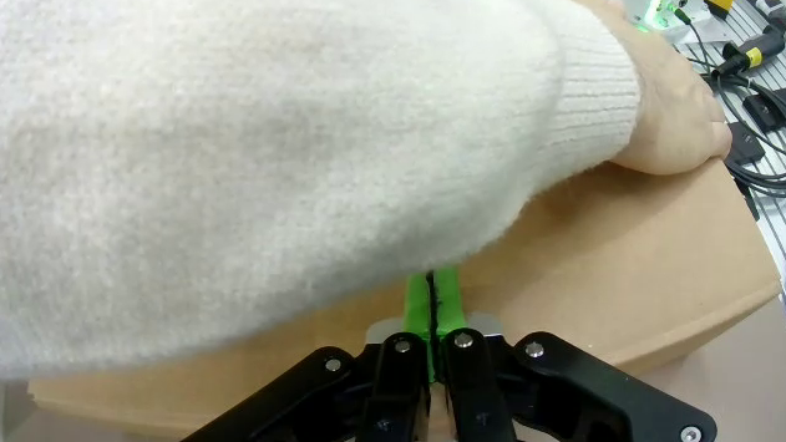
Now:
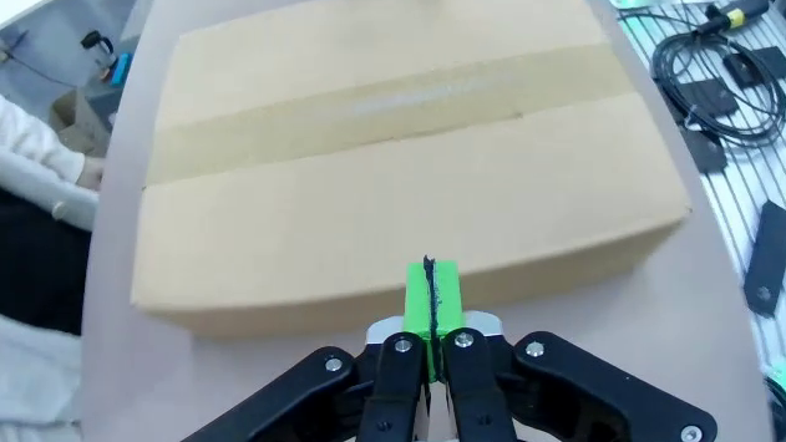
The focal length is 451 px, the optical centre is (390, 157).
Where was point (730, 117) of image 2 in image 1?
[755, 164]
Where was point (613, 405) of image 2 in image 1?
on the gripper
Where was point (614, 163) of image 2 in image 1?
[689, 226]
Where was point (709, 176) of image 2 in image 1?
hidden
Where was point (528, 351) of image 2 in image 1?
on the gripper
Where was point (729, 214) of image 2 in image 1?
hidden
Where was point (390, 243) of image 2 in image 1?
hidden
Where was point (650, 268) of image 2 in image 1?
[702, 351]
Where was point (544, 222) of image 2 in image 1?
[605, 315]
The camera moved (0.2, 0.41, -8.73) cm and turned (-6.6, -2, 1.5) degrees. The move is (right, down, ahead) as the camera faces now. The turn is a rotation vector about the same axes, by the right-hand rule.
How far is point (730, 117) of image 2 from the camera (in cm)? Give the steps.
In image 1: (755, 164)
Lens distortion: too large to triangulate
Estimated depth ≈ 52.2 cm
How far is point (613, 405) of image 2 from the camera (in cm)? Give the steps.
In image 1: it moves with the camera, so can't triangulate
Estimated depth ≈ 7.3 cm
